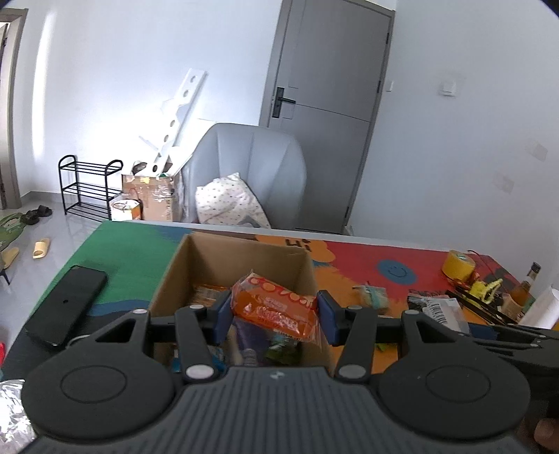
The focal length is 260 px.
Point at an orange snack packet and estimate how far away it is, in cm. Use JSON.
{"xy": [276, 307], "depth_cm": 13.4}
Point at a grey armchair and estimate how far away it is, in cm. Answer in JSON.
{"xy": [244, 167], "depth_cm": 105.2}
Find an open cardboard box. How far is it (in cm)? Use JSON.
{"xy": [244, 254], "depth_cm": 32.1}
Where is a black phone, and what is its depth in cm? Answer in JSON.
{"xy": [66, 306], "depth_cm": 25.5}
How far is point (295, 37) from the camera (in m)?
1.46
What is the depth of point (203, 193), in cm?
90.8
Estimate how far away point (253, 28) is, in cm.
141.0
